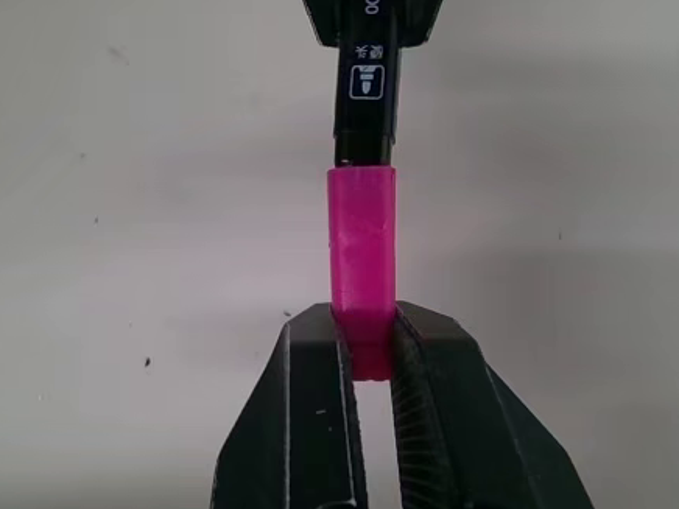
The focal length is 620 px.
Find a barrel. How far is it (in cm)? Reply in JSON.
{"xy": [368, 103], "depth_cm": 9.6}
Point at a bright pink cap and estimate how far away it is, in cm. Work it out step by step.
Location: (360, 249)
Edges: (361, 167), (361, 379)
Span in the image = 379 − 167 = 212 px
Real span ≈ 3.3 cm
Distance from the camera = focal length × real span ÷ span in the image = 620 × 3.3 ÷ 212 = 9.7 cm
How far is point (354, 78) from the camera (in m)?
0.097
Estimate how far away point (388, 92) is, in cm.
9.7
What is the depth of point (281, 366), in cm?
7.9
